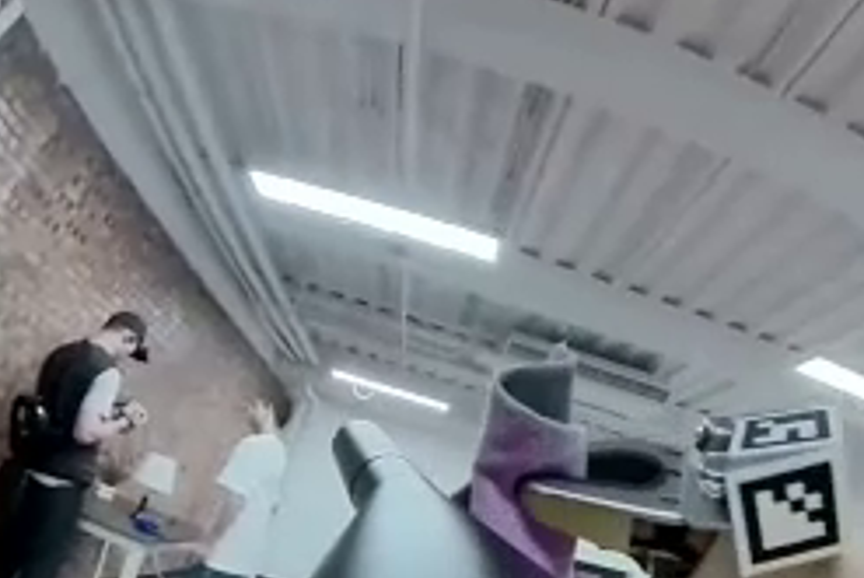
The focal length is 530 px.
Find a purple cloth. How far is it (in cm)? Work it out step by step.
Location: (526, 439)
Edge pixels: (478, 461), (582, 474)
Size in pixels = sqrt((582 - 478)^2 + (474 - 461)^2) = 105 px
True size ≈ 6.4 cm
Depth = focal length * true size / size in pixels = 530 * 6.4 / 105 = 32.3 cm
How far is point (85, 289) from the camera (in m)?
2.291
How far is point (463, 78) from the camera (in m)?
2.128
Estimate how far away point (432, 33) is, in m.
1.651
